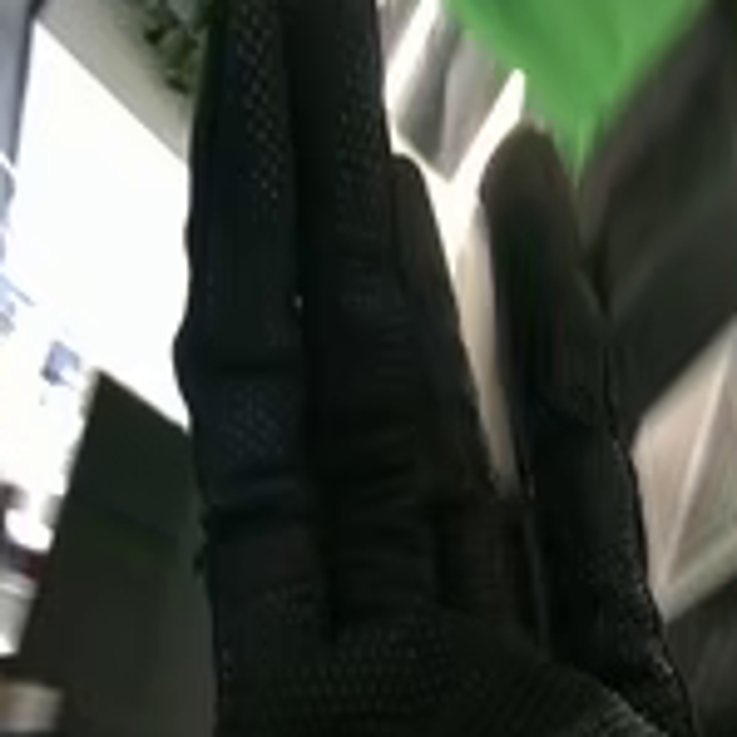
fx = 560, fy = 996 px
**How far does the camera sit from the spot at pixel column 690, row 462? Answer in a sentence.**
The image puts the spot at pixel column 690, row 462 at a depth of 2.13 m.

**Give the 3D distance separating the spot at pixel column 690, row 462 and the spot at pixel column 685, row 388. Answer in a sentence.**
The spot at pixel column 690, row 462 and the spot at pixel column 685, row 388 are 0.19 m apart.

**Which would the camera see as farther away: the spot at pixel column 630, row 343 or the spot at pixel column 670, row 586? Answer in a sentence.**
Of the spot at pixel column 630, row 343 and the spot at pixel column 670, row 586, the more remote from the camera is the spot at pixel column 630, row 343.

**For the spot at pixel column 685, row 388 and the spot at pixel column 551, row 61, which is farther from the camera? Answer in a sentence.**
Checking the spot at pixel column 685, row 388 against the spot at pixel column 551, row 61, the farther from the camera turns out to be the spot at pixel column 685, row 388.

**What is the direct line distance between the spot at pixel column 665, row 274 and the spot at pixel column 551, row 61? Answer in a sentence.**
The spot at pixel column 551, row 61 lies at a distance from the spot at pixel column 665, row 274 of about 1.63 m.

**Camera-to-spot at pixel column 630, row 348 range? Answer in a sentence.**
The estimated depth of the spot at pixel column 630, row 348 from the camera is 2.53 m.

